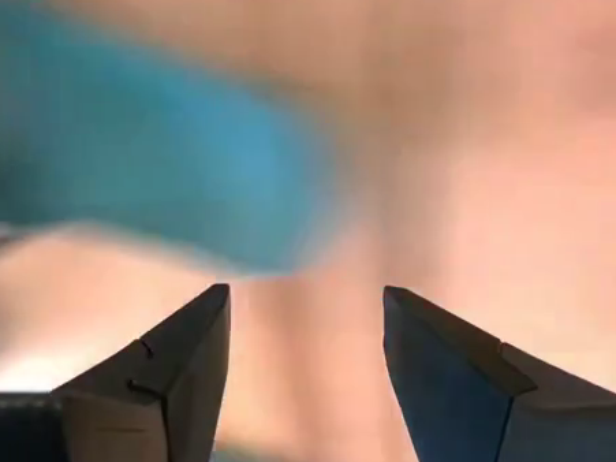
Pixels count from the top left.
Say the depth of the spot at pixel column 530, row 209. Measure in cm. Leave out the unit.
18.1
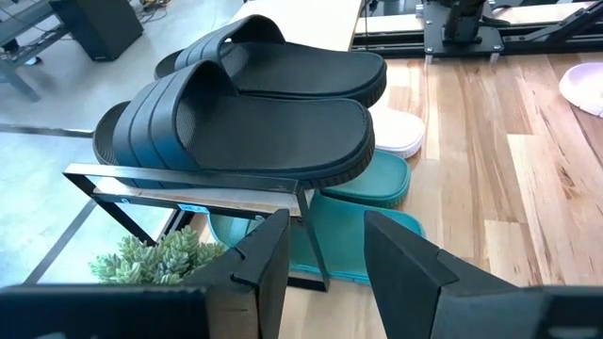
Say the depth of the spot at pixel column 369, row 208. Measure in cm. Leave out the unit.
34.6
